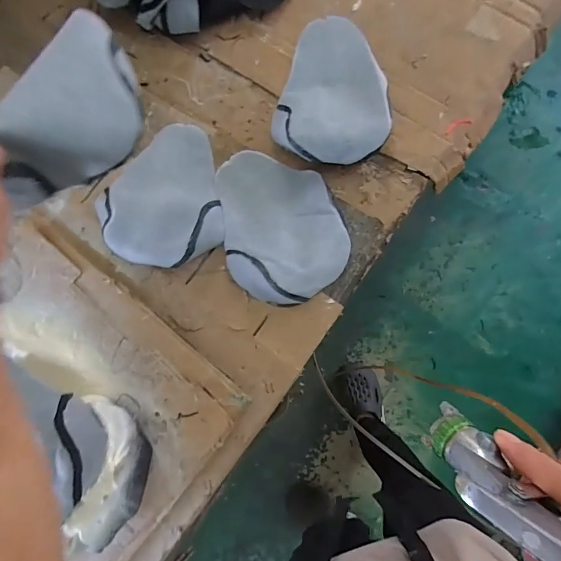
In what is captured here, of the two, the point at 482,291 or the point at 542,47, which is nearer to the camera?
the point at 542,47

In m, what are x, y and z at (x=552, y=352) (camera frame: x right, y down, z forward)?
(0.877, 0.233, 1.265)

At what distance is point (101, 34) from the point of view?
1.306 ft

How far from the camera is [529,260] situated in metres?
1.32

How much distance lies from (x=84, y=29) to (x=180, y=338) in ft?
1.37

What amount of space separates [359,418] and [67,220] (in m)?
0.99

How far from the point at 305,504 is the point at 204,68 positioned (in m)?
1.31

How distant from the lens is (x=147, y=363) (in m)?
0.62

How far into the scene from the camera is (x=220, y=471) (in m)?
0.63

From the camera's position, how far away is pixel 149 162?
711 millimetres

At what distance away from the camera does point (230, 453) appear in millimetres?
627

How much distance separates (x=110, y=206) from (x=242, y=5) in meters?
0.46

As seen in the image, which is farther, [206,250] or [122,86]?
[206,250]

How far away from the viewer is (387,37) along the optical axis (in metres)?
0.72

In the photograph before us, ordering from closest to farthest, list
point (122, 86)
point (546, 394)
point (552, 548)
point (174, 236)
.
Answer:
1. point (552, 548)
2. point (122, 86)
3. point (174, 236)
4. point (546, 394)

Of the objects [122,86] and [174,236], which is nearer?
[122,86]

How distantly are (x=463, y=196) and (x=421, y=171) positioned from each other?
813 millimetres

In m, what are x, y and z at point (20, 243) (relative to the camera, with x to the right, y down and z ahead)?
(-0.446, -0.062, 0.665)

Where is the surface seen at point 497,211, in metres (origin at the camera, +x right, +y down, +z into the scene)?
(0.751, -0.239, 1.358)

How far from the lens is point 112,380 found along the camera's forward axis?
0.63 m

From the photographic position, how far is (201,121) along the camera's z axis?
72.9cm

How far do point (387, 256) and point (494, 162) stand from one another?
20.22 inches

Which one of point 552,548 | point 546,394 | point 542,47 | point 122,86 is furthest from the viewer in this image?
point 546,394
